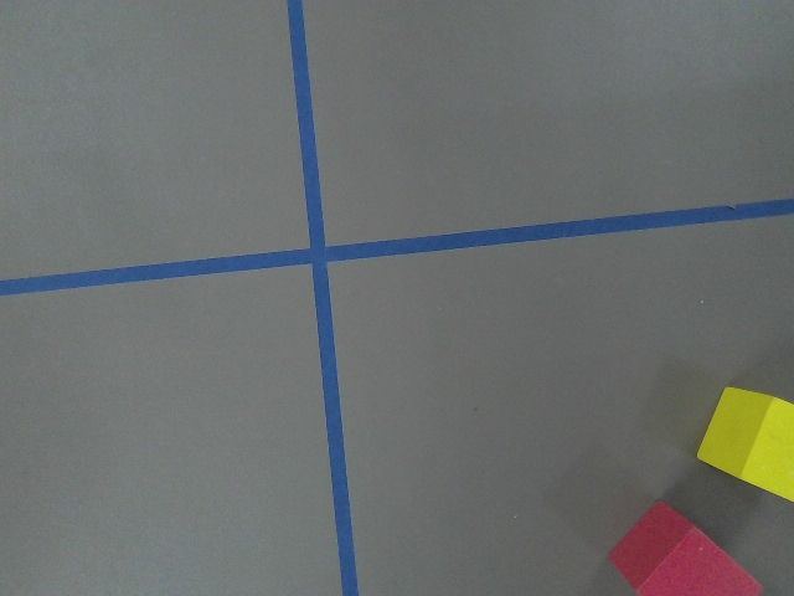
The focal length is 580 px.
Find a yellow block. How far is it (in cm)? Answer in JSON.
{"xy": [748, 441], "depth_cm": 32.1}
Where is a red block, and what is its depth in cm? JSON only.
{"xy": [665, 558], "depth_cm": 32.0}
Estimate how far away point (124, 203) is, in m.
0.385
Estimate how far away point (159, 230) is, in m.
0.384
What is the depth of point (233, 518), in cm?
37.6
